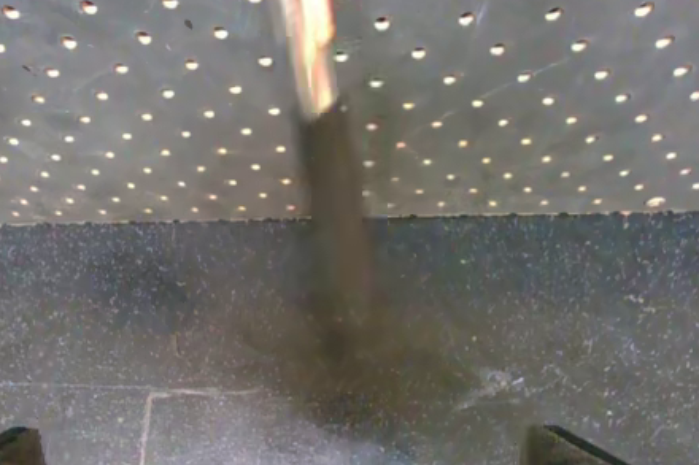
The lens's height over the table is 26.5 cm.
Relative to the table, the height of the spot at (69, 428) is 0.0 cm.
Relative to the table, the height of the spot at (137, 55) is 12.1 cm.
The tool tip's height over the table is 16.2 cm.
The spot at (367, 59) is 11.4 cm above the table.
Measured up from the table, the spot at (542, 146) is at 6.1 cm.
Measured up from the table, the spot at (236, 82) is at 10.5 cm.
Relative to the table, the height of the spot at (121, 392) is 0.0 cm.
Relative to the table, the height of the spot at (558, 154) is 5.6 cm.
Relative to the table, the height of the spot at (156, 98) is 9.9 cm.
